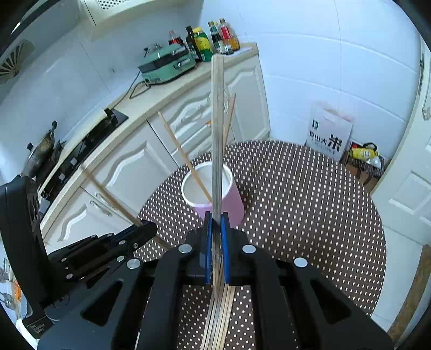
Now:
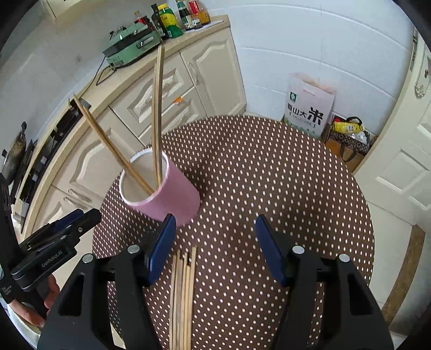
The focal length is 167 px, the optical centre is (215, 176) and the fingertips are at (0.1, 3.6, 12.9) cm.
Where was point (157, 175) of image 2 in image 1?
[216, 185]
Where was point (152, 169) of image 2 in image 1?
[211, 179]
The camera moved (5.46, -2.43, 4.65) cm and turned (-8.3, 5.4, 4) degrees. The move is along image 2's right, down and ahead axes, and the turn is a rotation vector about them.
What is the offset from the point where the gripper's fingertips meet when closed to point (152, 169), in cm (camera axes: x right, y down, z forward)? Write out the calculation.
In image 1: (211, 179)
Lens distortion: too large to triangulate
Depth: about 23.2 cm
Right of the camera: about -9.2 cm
Down from the camera: about -1.0 cm
Offset = (right, down, depth) - fingertips = (-9.2, -1.0, 23.2) - (0.1, 3.6, 12.9) = (-9.3, -4.6, 10.3) cm
If I closed now, would that point be between the fingertips? no
